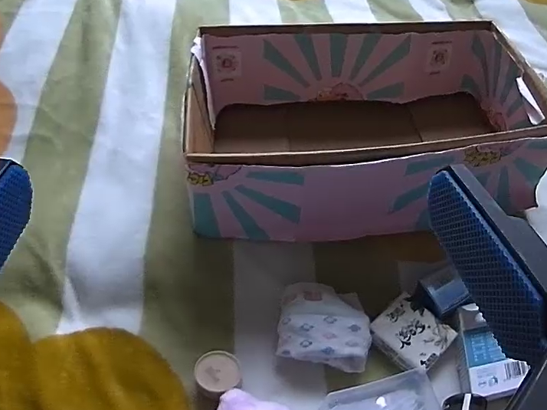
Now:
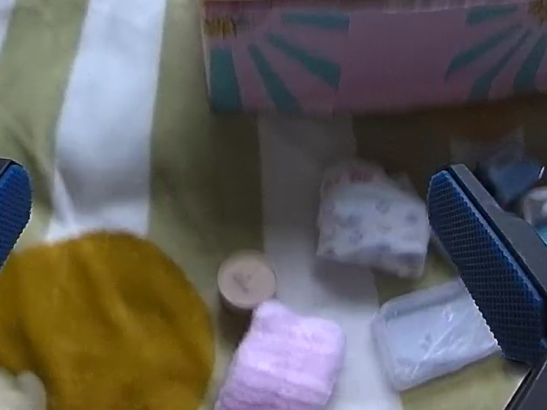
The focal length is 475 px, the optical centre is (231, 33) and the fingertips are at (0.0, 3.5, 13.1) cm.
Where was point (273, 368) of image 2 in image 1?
out of view
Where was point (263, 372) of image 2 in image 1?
out of view
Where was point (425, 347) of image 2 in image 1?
out of view
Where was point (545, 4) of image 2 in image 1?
[480, 151]
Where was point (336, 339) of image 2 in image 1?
out of view
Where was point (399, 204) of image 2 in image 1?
[344, 318]
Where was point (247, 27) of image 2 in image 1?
[221, 179]
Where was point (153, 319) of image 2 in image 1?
[142, 398]
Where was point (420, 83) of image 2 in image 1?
[369, 217]
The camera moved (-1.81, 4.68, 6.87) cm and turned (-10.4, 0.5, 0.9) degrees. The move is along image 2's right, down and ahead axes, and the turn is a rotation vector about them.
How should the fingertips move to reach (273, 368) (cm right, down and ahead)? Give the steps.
Match in image 1: out of view, so can't triangulate
Depth ≈ 18.5 cm
Right of the camera ≈ 2.0 cm
Down from the camera ≈ 16.1 cm
Offset = (right, down, depth) - fingertips = (2.0, 16.1, 18.5) - (0.0, 3.5, 13.1) = (2.0, 12.6, 5.4) cm
Is that point where the fingertips would close? no
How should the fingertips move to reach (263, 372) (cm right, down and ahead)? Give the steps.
Match in image 1: out of view, so can't triangulate
Depth ≈ 18.3 cm
Right of the camera ≈ 1.6 cm
Down from the camera ≈ 16.2 cm
Offset = (right, down, depth) - fingertips = (1.6, 16.2, 18.3) - (0.0, 3.5, 13.1) = (1.6, 12.7, 5.2) cm
Is that point where the fingertips would close? no
